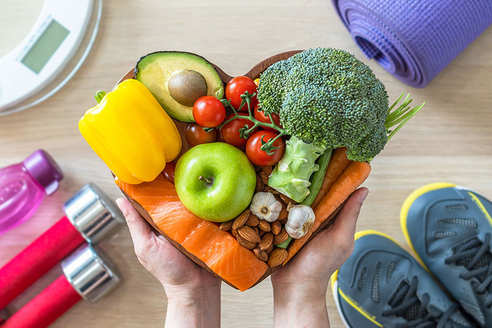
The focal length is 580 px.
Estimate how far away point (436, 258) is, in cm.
75.3
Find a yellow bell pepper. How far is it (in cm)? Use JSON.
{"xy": [131, 133], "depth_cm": 55.1}
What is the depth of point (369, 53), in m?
0.726
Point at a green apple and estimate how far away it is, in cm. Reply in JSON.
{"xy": [215, 181], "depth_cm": 55.9}
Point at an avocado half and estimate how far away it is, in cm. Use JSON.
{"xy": [168, 69], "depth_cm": 57.1}
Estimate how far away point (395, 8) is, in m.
0.628
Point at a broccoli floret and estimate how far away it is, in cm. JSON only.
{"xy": [322, 112], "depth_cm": 51.0}
